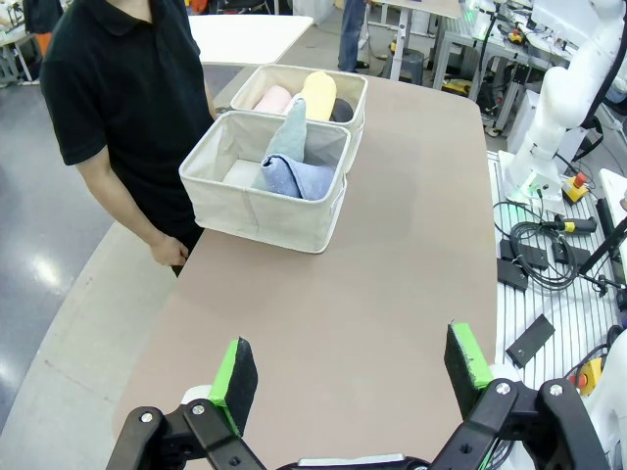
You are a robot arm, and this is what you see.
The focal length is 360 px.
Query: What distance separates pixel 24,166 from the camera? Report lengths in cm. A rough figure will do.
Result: about 212cm
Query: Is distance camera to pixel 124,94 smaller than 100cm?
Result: yes
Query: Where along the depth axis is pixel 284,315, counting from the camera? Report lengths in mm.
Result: about 596mm
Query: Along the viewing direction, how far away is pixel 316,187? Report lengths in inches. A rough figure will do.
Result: about 25in
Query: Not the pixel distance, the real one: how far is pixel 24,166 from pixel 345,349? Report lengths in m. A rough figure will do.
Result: about 2.91m
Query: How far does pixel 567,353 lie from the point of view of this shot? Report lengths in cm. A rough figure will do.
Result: about 69cm
